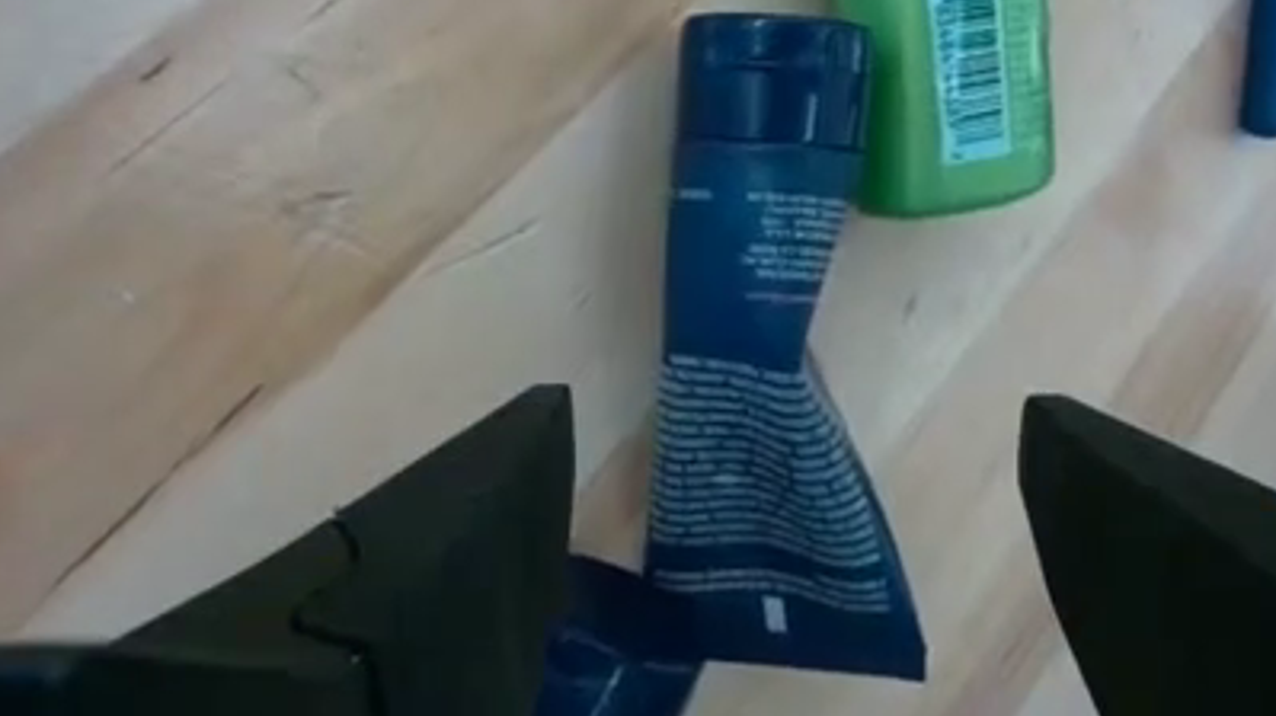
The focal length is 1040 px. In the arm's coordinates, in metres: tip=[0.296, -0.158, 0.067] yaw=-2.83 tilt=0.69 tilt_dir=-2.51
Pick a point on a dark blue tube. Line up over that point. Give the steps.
Dark blue tube: at (762, 413)
Going straight down, the gripper lands at: (537, 338)
Offset right in the image ~ 0.019 m
Offset up in the image ~ -0.008 m
Image right, in the arm's axes = (cos(yaw), sin(yaw)) = (cos(-2.83), sin(-2.83)) = (-0.952, -0.307)
Image up, in the arm's axes = (-sin(yaw), cos(yaw)) = (0.307, -0.952)
Move = offset right * image right + offset up * image up = 0.019 * (-0.952, -0.307) + (-0.008) * (0.307, -0.952) = (-0.021, 0.002) m
Target = tip + move = (0.296, -0.158) + (-0.021, 0.002) = (0.275, -0.156) m
Length of the move = sqrt((-0.021)**2 + 0.002**2) = 0.021 m
Lined up before moving (within 0.02 m)? 0.021 >= 0.02, so no
